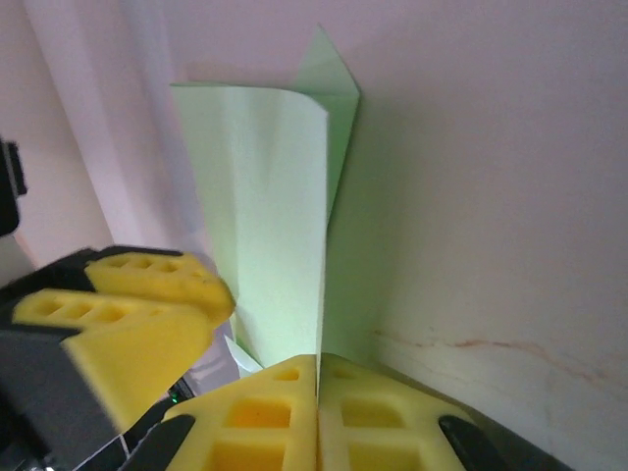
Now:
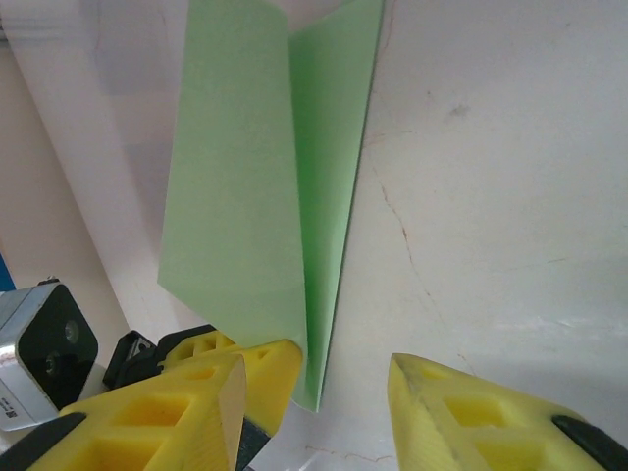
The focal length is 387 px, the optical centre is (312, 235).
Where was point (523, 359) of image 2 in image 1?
out of view
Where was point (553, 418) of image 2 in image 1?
on the gripper
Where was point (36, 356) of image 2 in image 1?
out of view
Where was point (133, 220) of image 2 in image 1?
[101, 124]
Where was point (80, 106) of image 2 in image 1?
out of view
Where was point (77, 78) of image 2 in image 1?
out of view
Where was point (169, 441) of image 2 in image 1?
on the gripper
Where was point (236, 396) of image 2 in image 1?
on the gripper
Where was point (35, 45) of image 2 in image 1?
out of view
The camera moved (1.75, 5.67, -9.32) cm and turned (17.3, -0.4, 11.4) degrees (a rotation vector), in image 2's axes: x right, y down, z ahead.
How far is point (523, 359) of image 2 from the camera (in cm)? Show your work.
In image 1: out of view, so can't triangulate
Depth: about 11.8 cm
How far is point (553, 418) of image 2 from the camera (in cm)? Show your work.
In image 1: it moves with the camera, so can't triangulate
Depth: about 6.2 cm
